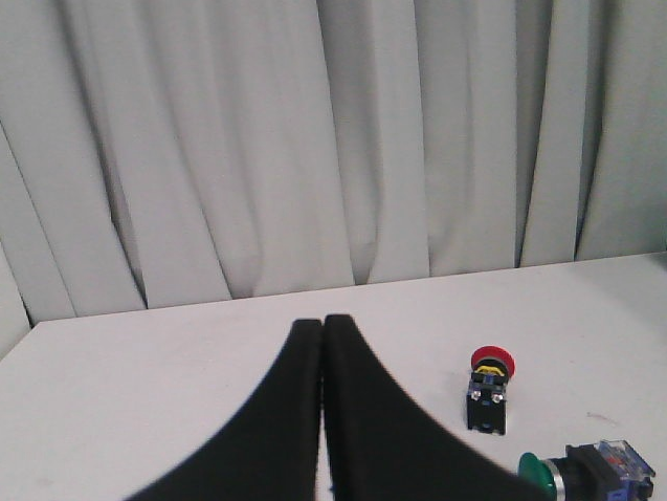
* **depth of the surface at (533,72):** 59.3cm
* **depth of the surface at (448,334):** 54.7cm
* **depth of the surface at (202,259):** 63.7cm
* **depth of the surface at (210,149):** 59.0cm
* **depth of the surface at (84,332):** 62.4cm
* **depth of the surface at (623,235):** 66.6cm
